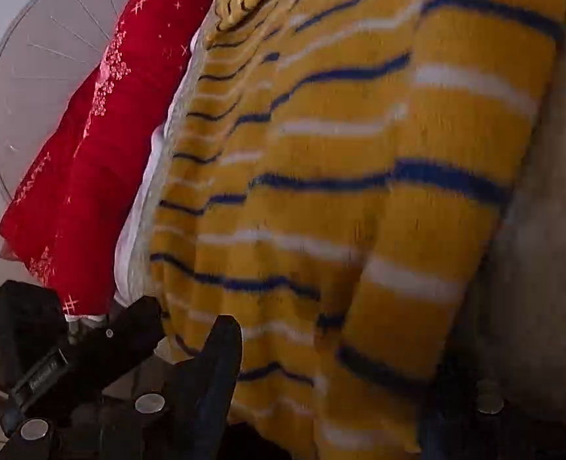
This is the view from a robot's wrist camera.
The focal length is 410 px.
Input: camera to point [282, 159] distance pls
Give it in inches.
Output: 5.8
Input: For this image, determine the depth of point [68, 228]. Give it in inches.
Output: 24.8
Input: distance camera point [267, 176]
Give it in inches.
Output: 6.0
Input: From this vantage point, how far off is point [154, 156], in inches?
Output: 24.7
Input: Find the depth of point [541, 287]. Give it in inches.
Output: 2.8
